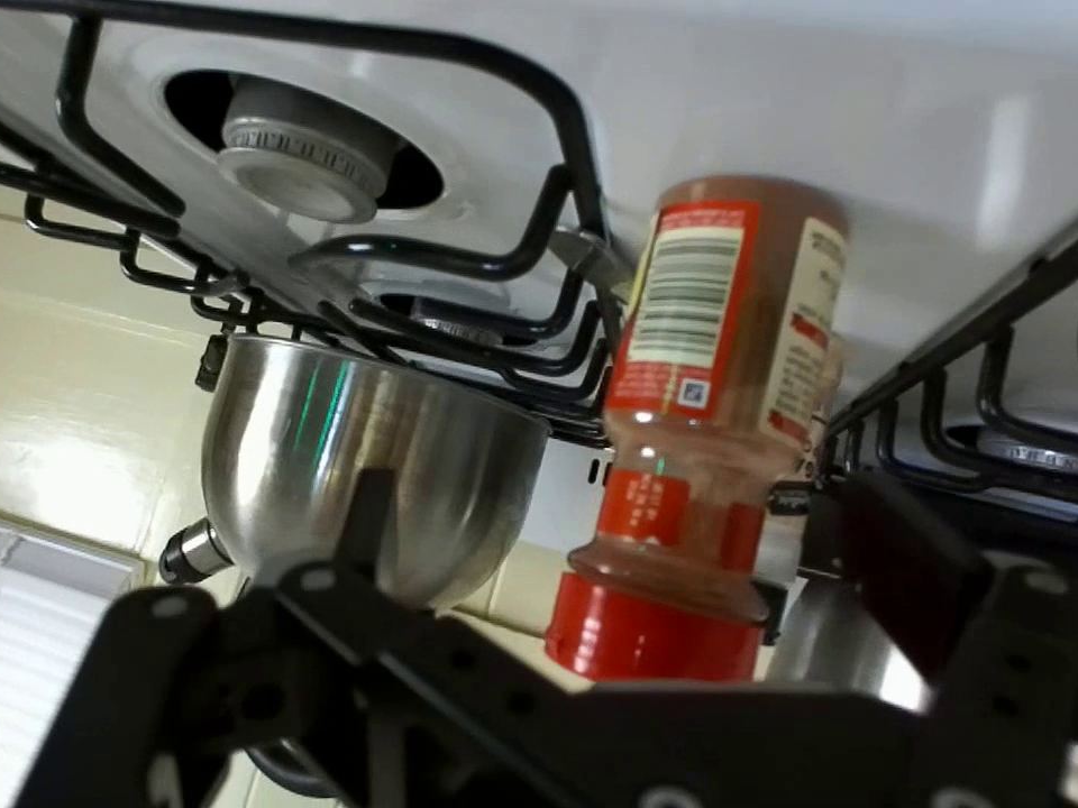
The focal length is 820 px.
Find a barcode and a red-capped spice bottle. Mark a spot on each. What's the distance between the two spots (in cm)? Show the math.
Barcode: pixel (694, 250), depth ~ 18.0 cm
Red-capped spice bottle: pixel (739, 273), depth ~ 17.5 cm
Offset in the image plane ~ 1.0 cm
Depth offset = 18.0 - 17.5 = 0.5 cm
Total distance = sqrt(offset in the image plane**2 + depth offset**2) = sqrt(1.0**2 + 0.5**2) = 1.1 cm
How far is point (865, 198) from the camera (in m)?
0.175
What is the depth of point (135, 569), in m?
0.936
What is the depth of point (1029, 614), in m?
0.105
